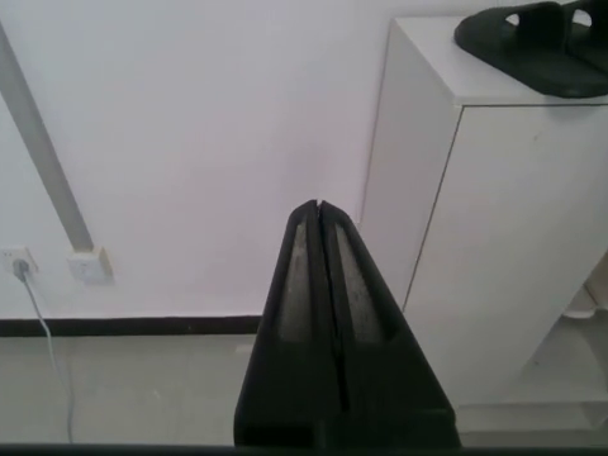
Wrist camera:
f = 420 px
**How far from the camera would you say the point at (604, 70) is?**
12.2 in

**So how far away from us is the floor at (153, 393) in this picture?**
29.7 in

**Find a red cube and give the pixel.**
I don't see a red cube.

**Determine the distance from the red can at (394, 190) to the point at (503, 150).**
No red can in view, so I can't say.

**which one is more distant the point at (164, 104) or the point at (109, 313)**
the point at (109, 313)

